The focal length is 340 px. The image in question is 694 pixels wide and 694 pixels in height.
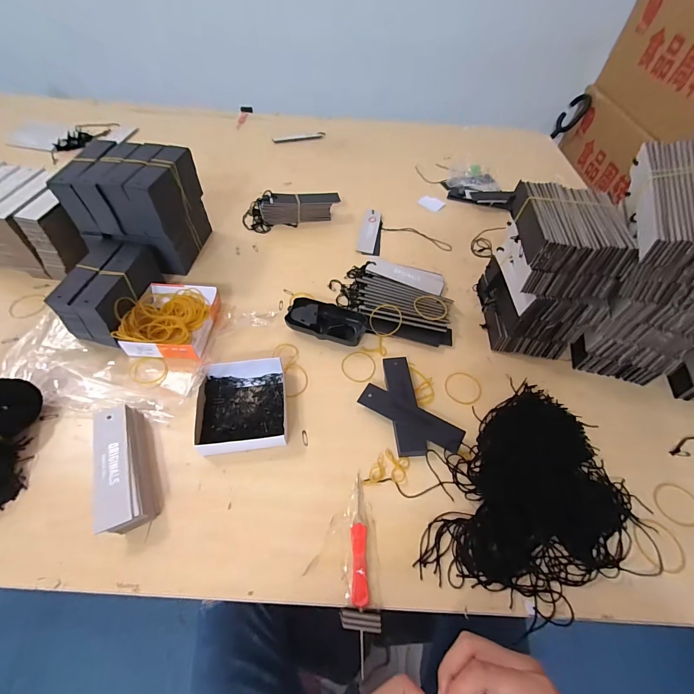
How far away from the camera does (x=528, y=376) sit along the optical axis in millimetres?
453

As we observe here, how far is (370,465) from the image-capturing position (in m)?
0.374

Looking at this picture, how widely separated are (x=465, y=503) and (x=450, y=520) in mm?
25

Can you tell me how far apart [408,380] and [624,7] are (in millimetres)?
2095

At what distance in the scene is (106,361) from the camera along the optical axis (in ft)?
1.445

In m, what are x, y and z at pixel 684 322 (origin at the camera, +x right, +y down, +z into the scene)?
(0.366, -0.027, 0.366)

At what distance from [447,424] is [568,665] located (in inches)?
33.54

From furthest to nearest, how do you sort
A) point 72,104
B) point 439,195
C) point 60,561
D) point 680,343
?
1. point 72,104
2. point 439,195
3. point 680,343
4. point 60,561

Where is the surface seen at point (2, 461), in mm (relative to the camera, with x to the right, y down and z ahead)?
(-358, 119, 350)

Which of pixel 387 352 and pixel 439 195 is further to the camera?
pixel 439 195

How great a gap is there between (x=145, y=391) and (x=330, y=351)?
23.7 centimetres

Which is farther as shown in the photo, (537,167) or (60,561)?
(537,167)

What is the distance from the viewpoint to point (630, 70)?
1041 millimetres

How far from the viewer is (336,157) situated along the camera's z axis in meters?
0.800

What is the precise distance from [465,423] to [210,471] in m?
0.297

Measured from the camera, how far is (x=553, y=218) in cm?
35.8

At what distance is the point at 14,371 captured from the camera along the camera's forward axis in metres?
0.413

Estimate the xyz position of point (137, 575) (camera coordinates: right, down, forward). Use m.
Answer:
(-0.193, 0.210, 0.311)

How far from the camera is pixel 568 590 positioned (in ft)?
1.027

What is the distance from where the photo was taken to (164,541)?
32.7cm

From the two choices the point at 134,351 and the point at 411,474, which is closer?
the point at 411,474

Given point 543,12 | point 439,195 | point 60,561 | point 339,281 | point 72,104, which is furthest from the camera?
point 543,12

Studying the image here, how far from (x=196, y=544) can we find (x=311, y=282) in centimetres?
38.3
